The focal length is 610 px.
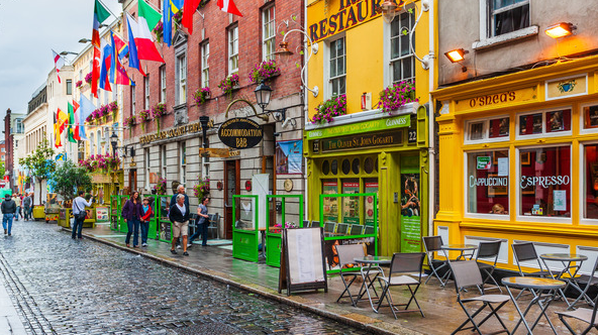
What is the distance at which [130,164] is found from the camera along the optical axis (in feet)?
106

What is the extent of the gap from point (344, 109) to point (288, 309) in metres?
6.80

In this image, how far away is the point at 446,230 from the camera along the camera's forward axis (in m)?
12.0

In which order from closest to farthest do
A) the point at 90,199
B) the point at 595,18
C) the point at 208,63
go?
1. the point at 595,18
2. the point at 208,63
3. the point at 90,199

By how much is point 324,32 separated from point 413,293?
9056 millimetres

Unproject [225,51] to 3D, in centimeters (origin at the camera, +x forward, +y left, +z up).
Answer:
(2168, 263, 415)

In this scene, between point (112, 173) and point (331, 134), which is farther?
point (112, 173)

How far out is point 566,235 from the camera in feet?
32.0

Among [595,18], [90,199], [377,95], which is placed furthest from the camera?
[90,199]

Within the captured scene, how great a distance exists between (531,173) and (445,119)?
2075mm

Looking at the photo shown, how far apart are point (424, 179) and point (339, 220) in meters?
2.06

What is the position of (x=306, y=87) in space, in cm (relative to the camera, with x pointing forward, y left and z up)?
(1671, -21, 222)

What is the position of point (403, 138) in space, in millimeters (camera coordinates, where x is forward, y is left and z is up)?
(13190, -2285, 630)

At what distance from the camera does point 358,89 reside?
14.8 metres

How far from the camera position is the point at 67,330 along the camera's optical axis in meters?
8.47

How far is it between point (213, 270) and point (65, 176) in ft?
82.7

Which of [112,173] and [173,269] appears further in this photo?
[112,173]

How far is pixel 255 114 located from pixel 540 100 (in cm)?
1078

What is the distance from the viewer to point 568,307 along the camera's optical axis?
343 inches

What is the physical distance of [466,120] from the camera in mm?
11773

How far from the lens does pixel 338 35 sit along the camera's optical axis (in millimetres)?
15733

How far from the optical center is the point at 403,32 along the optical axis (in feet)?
44.2
